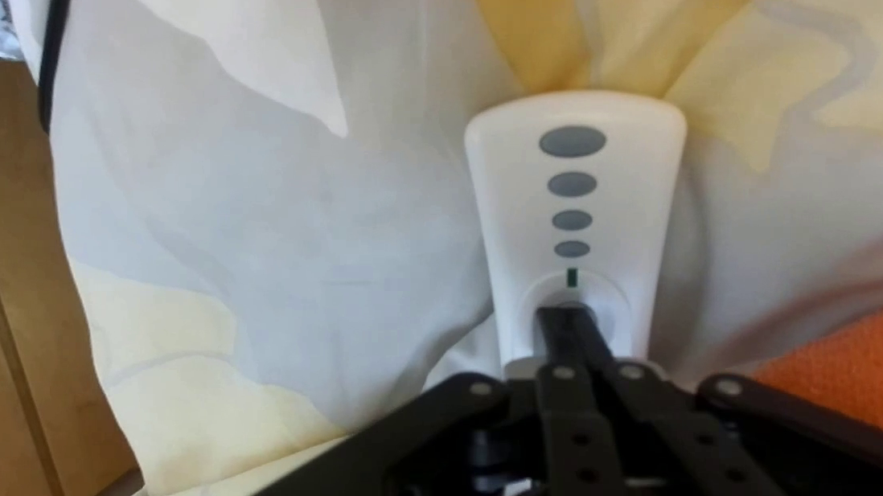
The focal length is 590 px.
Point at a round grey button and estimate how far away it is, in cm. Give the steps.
Location: (572, 141)
Opposite edges: (540, 141), (605, 141)
Size in pixels = 605 − 540 = 65 px
Real size ≈ 1.6 cm
Depth = focal length × real size / size in pixels = 590 × 1.6 / 65 = 14.5 cm
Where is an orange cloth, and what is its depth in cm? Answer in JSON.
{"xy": [879, 371], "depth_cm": 13.1}
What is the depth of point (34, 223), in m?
1.033
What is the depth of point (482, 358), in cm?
20.6
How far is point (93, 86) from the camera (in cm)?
20.6
